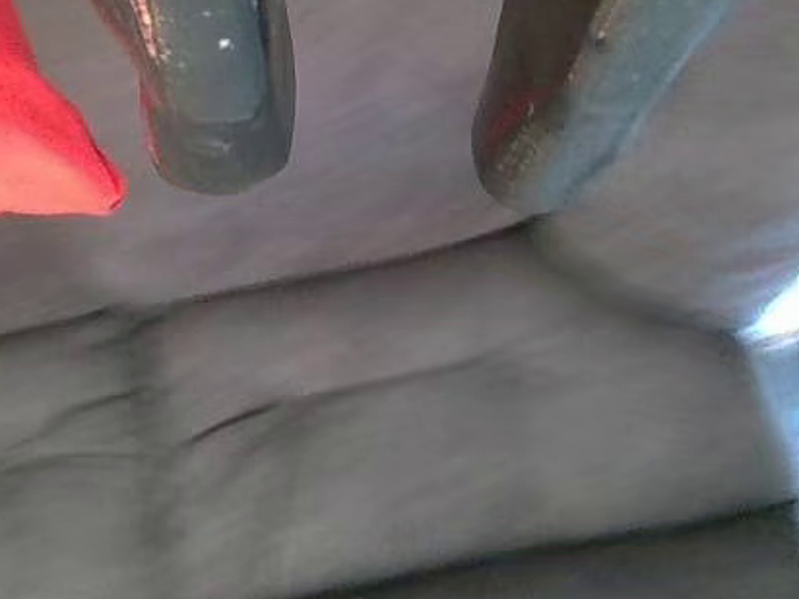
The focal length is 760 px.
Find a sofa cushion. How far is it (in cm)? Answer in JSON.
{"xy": [435, 409], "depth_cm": 78.5}
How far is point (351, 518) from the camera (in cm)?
77.2
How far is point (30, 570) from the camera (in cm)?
76.9
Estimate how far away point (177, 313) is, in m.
0.831
